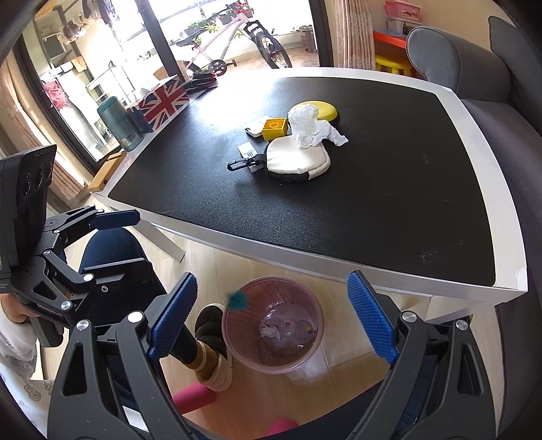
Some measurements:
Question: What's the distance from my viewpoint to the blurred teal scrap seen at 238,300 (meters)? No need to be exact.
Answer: 0.44 m.

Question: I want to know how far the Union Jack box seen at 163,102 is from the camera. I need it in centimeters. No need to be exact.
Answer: 44 cm.

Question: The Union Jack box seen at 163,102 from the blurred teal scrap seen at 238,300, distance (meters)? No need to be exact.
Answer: 0.54 m.

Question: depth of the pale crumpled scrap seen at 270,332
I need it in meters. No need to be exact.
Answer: 0.53 m.

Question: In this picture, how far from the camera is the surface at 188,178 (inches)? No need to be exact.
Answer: 12 in.

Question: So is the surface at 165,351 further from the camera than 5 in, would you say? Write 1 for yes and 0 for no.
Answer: 0

